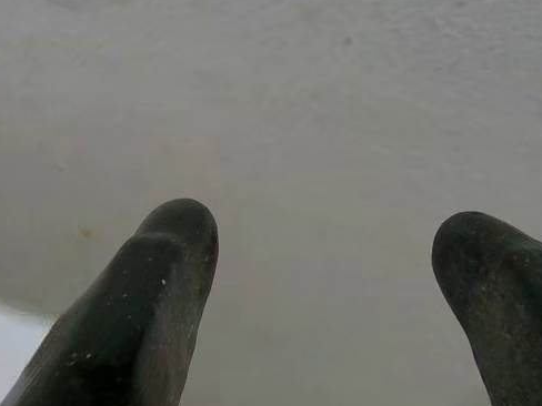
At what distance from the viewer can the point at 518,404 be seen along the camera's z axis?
0.070 m

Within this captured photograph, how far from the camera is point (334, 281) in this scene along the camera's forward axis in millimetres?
301

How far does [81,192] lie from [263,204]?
0.439ft

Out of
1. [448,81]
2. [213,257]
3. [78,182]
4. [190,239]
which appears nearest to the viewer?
[190,239]

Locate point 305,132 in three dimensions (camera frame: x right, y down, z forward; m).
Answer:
(0.019, -0.039, 0.251)

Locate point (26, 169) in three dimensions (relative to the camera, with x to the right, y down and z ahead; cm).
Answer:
(-17.0, -2.4, 32.9)

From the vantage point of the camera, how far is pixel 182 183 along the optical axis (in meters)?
0.296

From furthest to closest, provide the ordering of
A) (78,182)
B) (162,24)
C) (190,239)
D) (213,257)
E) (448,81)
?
(78,182) > (162,24) > (448,81) > (213,257) > (190,239)

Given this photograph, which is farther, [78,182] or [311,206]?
[78,182]

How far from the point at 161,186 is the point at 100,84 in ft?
0.236

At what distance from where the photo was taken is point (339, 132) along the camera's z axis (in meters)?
0.245

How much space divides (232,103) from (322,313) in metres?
0.157

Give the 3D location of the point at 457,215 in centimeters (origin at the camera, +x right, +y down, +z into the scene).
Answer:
(4.3, 0.3, 10.3)

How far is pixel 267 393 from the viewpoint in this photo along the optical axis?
38.3cm

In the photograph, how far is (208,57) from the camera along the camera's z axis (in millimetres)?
245

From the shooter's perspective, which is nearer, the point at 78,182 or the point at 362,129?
the point at 362,129

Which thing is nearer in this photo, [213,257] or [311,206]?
[213,257]

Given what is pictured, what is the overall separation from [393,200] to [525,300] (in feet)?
0.630

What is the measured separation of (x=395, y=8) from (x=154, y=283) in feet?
0.602

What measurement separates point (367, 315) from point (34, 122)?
9.91 inches

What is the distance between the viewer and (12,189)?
0.343 m

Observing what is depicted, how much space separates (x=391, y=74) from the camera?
22.0 cm

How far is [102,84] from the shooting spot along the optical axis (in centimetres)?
27.4
